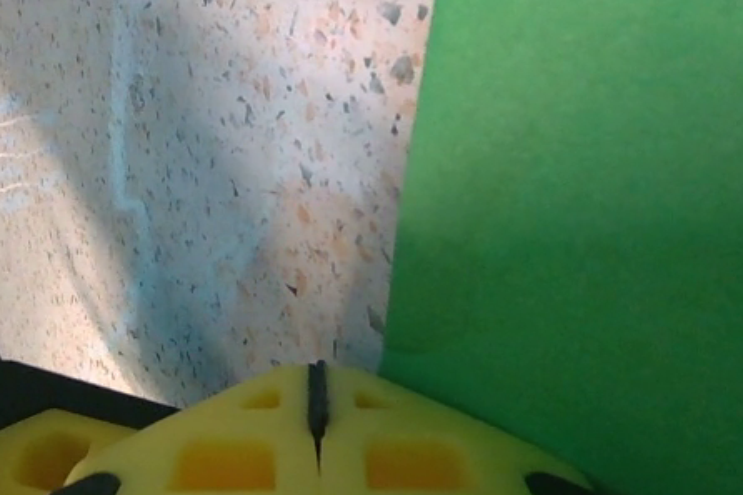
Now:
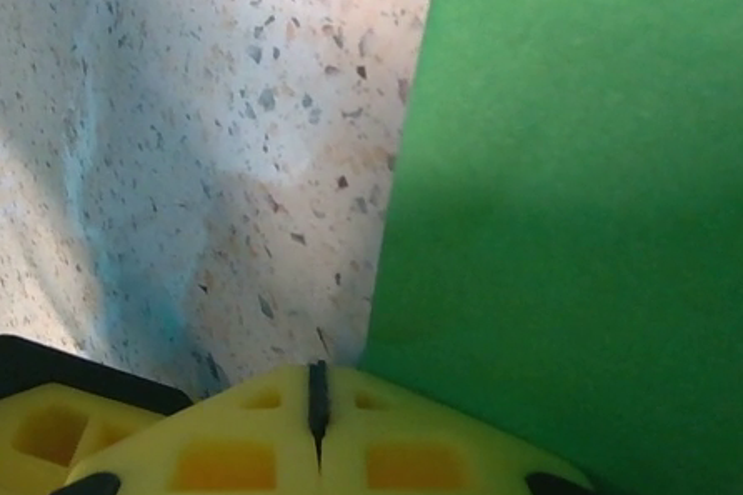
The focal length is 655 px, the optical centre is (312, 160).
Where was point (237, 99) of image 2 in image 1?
[359, 68]
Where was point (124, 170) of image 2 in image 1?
[200, 147]
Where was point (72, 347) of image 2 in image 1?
[124, 333]
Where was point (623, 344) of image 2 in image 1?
on the gripper
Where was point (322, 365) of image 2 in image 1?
on the gripper
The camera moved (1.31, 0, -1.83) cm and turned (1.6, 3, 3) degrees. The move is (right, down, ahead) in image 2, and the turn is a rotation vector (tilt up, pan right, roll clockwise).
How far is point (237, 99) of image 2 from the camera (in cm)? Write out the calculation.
Match in image 1: (359, 68)
Lens distortion: small
Without the rotation = (359, 68) rotated by (-1.6, -3, -3) degrees = (320, 85)
Parallax in x = 320 - 237 = 83 px
Pixels from centre = 320 - 312 = 8 px
Depth = (focal length * move right - pixels from centre * move ahead) / parallax = (655 * 1.31 - 8 * (-1.83)) / 83 = (858.05 - (-14.64)) / 83 = 872.69 / 83 = 10.5 cm
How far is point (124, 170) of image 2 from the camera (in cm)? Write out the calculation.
Match in image 1: (200, 147)
Lens distortion: small
Without the rotation = (200, 147) rotated by (-1.6, -3, -3) degrees = (164, 172)
Parallax in x = 164 - 124 = 40 px
Pixels from centre = 164 - 312 = -148 px
Depth = (focal length * move right - pixels from centre * move ahead) / parallax = (655 * 1.31 - (-148) * (-1.83)) / 40 = (858.05 - 270.84) / 40 = 587.21 / 40 = 14.7 cm
